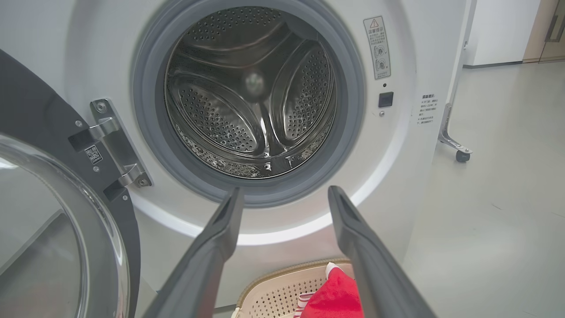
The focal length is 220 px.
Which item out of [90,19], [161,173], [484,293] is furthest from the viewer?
[484,293]

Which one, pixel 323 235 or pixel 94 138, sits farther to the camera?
pixel 323 235

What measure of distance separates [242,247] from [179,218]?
0.123 m

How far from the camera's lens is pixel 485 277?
568 mm

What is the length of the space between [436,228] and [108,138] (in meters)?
0.901

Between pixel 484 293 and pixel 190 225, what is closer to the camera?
pixel 190 225

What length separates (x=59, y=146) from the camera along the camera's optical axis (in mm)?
204

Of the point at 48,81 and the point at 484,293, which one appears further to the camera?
the point at 484,293

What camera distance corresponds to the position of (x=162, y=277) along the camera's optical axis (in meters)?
0.439

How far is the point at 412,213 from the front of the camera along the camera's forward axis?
396 mm

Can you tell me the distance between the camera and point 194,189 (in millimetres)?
338

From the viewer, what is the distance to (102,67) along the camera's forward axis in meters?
0.244

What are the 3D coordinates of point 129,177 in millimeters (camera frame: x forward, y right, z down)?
(291, -210, 13)

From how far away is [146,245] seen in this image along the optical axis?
374mm

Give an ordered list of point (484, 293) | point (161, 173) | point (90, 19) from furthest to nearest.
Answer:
point (484, 293) → point (161, 173) → point (90, 19)

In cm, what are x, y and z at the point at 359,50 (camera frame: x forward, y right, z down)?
(27.1, 9.9, -15.2)

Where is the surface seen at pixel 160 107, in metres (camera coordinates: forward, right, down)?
(0.291, -0.166, -0.083)

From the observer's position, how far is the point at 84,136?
9.17 inches

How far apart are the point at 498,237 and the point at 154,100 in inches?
41.41

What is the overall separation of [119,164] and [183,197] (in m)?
0.099

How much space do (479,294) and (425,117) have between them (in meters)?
0.559

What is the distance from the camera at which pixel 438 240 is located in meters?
0.665

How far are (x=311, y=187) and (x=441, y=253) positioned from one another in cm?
55.7
